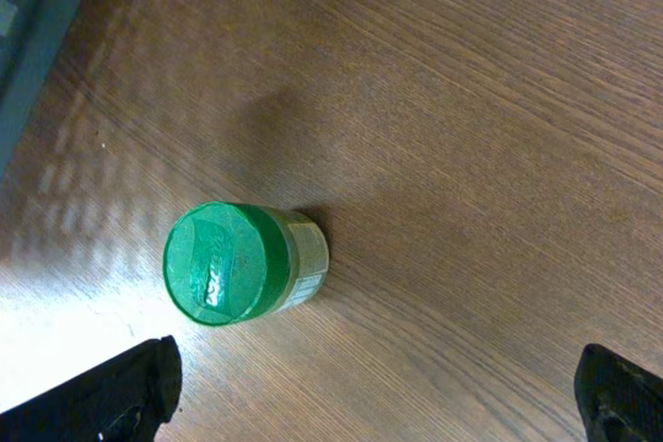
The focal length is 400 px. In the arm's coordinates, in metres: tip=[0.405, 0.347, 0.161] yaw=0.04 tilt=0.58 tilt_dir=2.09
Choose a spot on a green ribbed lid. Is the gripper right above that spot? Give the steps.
Green ribbed lid: at (226, 247)
Where the gripper would land: (444, 294)
Gap right in the picture ≈ -0.102 m
Gap up in the picture ≈ 0.029 m
Picture right, in the arm's axes = (cos(yaw), sin(yaw)) = (cos(0.04), sin(0.04)) = (0.999, 0.040)
Picture up, in the arm's axes = (-sin(yaw), cos(yaw)) = (-0.040, 0.999)
Move = gap right × picture right + gap up × picture up = -0.102 × (0.999, 0.040) + 0.029 × (-0.040, 0.999) = (-0.103, 0.025) m
Goal = tip + move = (0.405, 0.347) + (-0.103, 0.025) = (0.302, 0.372) m
Distance to move = √((-0.103)² + 0.025²) = 0.106 m
Lined up (within 0.02 m)? 0.106 ≥ 0.02, so no
